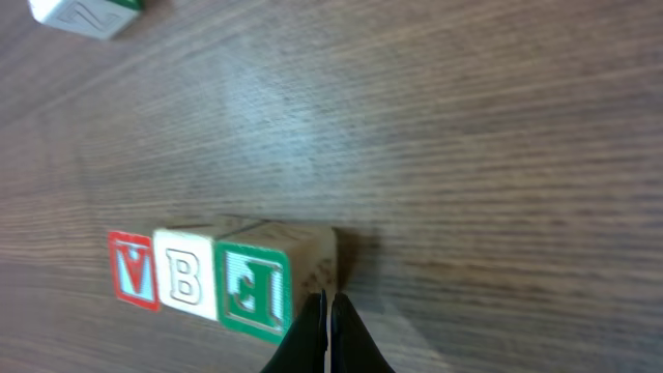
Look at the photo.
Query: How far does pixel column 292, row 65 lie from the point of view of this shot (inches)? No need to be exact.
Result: Somewhere near 5 inches.
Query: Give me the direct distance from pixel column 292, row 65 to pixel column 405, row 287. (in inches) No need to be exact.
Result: Just about 3 inches.
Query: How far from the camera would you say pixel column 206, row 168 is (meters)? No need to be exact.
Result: Depth: 0.15 meters.
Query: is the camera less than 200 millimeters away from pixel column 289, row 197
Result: Yes
